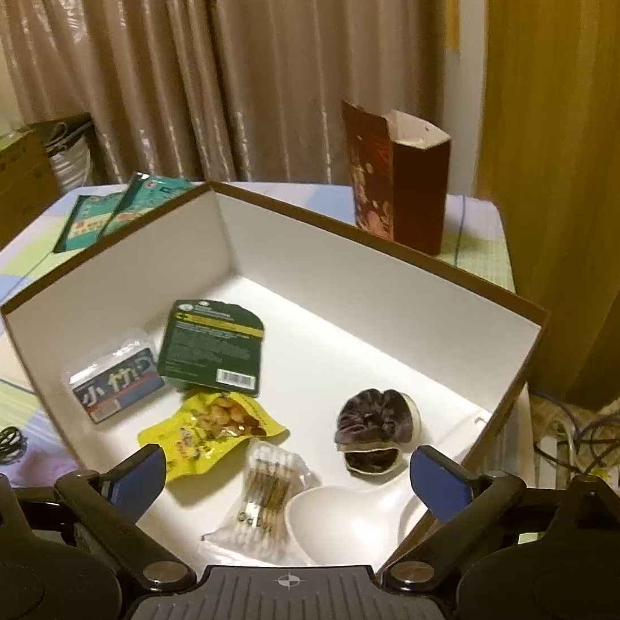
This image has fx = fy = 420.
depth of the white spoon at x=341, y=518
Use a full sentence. From the viewpoint of this photo, the white spoon at x=341, y=518 is 26.7 centimetres away.
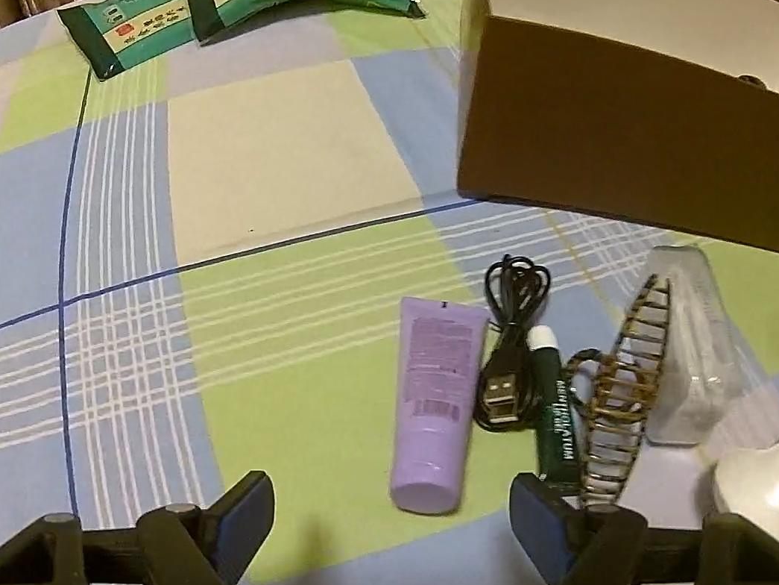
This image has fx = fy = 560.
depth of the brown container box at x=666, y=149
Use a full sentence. From the viewpoint of this photo, the brown container box at x=666, y=149 is 26.9 centimetres away.
